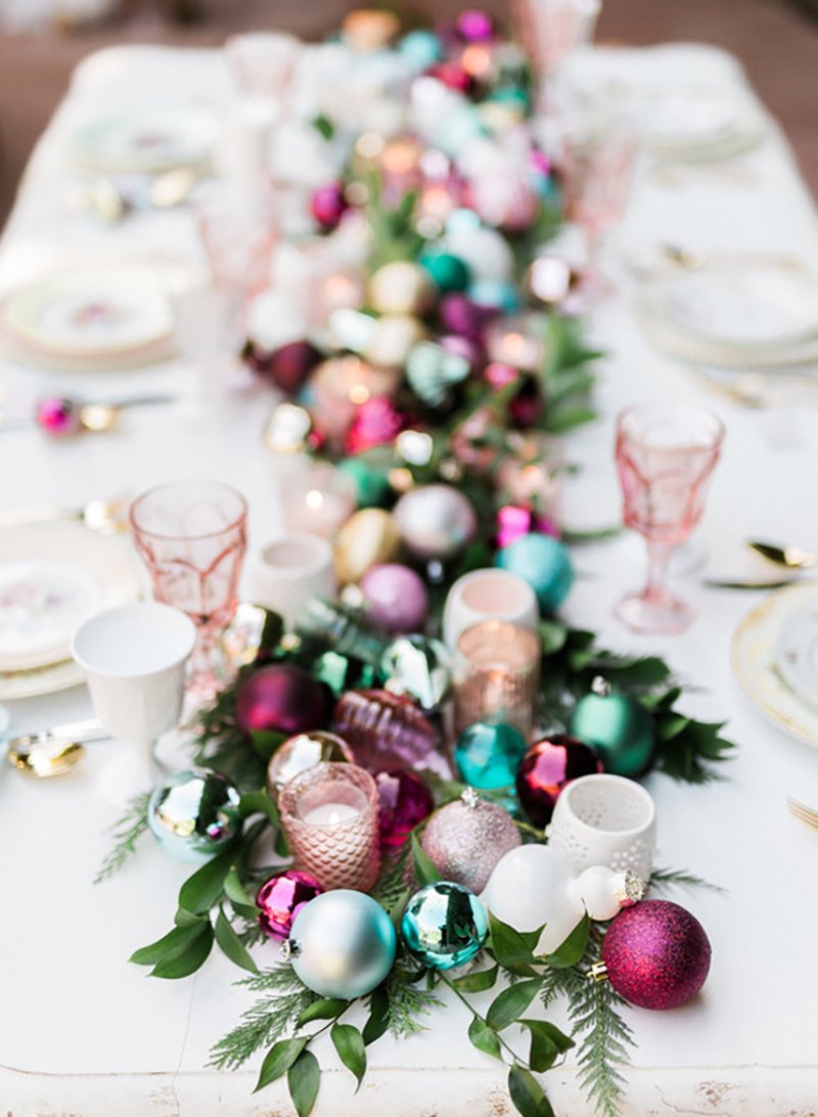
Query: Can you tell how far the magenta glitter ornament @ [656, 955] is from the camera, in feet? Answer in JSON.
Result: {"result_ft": 3.3}
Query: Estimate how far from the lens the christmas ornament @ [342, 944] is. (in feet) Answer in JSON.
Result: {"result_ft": 3.3}
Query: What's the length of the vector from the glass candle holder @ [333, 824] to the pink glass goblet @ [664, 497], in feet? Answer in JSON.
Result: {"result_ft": 1.2}
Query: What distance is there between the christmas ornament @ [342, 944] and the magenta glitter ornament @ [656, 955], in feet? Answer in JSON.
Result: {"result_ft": 0.5}
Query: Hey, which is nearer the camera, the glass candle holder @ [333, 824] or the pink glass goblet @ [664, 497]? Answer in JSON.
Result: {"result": "glass candle holder"}
